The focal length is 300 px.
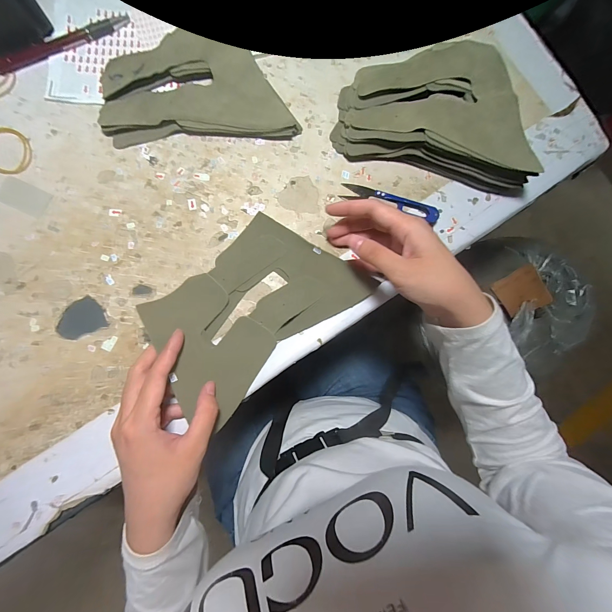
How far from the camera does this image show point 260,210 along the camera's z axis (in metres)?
0.31

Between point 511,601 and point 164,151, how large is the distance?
0.41 m

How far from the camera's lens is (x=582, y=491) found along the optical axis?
0.22 meters

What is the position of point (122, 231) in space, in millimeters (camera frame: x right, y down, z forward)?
(-179, -73, 294)

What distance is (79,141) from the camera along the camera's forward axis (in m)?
0.30

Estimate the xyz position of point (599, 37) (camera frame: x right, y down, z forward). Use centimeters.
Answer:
(115.2, -105.5, 117.9)

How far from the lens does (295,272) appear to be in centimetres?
29.8

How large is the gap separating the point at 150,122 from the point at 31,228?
0.499 ft

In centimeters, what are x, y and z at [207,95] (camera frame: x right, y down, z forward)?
(-9.9, -21.3, 30.4)

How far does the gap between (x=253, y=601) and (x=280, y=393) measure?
1.027 ft

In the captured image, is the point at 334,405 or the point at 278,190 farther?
the point at 334,405

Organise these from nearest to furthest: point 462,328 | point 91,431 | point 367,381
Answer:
point 462,328, point 91,431, point 367,381

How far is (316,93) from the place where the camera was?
32.8 cm

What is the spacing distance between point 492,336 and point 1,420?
421 mm

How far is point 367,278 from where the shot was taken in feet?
0.98

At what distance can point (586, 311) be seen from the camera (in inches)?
21.49

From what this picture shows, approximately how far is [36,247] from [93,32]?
0.23 metres

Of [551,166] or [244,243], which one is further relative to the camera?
[551,166]

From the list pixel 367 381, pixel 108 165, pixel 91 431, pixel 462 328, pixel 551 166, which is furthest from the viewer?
pixel 367 381

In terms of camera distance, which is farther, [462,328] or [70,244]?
[70,244]

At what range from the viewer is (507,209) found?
0.33 m

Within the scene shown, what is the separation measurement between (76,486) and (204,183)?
30.1 centimetres

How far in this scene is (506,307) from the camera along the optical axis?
57.8 cm
